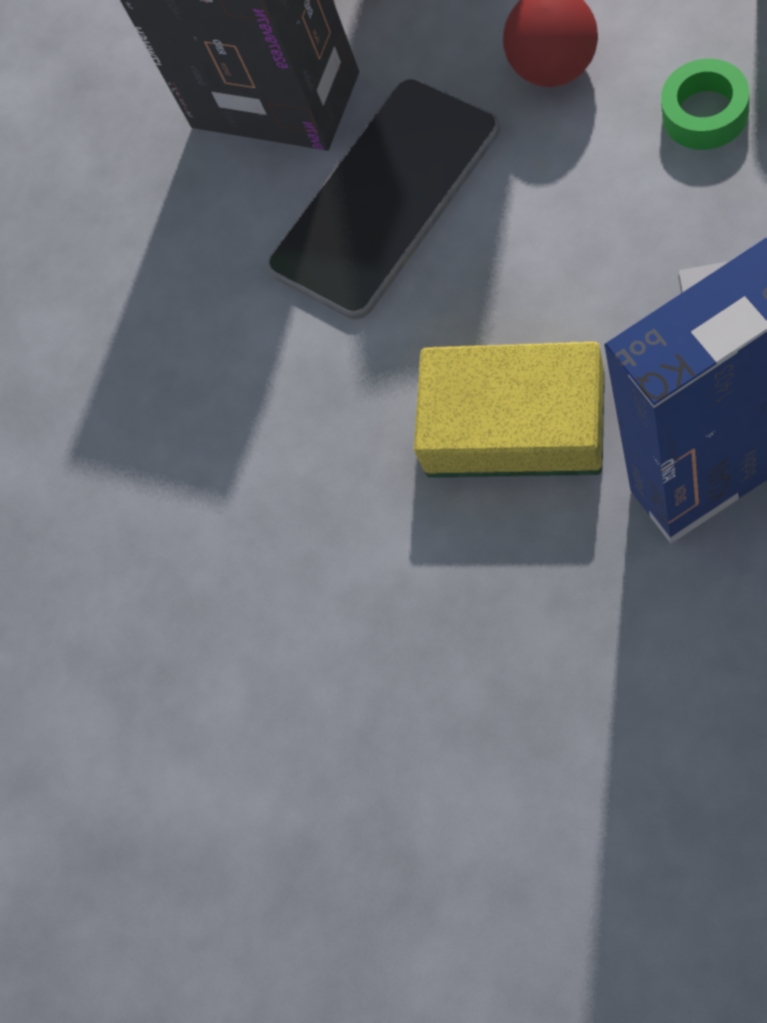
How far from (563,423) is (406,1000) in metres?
0.305

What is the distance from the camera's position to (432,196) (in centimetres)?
90.4

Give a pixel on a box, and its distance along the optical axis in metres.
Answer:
(696, 396), 0.661 metres

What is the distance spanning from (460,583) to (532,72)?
311 mm

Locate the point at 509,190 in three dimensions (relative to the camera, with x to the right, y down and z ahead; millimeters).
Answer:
(76, -192, 903)

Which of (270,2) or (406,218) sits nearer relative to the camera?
(270,2)

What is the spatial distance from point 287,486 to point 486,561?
12.7 centimetres

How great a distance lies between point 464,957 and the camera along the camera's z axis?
747 mm

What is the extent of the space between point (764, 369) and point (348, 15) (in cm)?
44.0

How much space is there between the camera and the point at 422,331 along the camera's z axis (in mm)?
881

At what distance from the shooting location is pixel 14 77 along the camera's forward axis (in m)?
1.021

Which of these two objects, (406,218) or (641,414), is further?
(406,218)

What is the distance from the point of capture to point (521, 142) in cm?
91.4

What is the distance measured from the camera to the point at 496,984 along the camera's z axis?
2.425 feet

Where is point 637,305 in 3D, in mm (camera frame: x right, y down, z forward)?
(144, -117, 857)

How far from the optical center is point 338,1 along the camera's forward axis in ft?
3.229

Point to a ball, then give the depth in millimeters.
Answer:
(550, 40), 876 millimeters

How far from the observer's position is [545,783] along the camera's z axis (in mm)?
770

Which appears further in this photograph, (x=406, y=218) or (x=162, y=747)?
(x=406, y=218)
